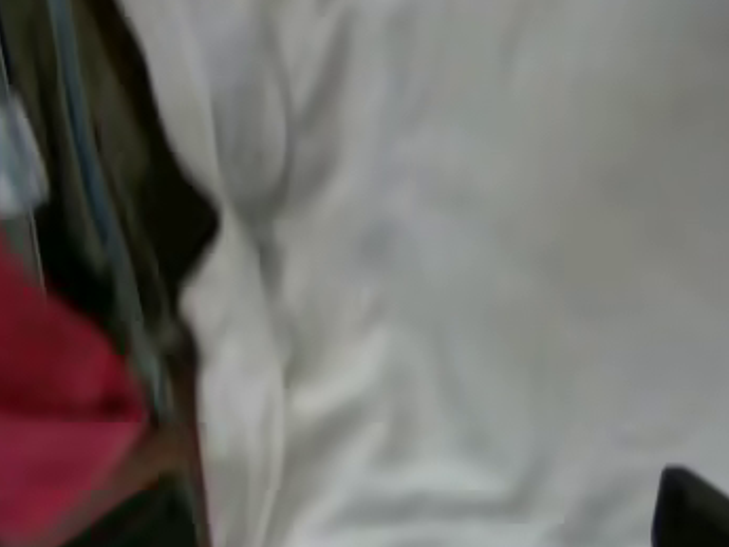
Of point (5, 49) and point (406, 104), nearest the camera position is point (5, 49).
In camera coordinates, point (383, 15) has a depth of 281 mm.
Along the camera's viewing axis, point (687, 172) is 289 mm out.
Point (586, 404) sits 296 mm from the camera.
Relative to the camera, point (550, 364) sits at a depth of 294 mm.
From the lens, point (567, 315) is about 292 mm away.
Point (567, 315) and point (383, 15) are 149 mm apart.
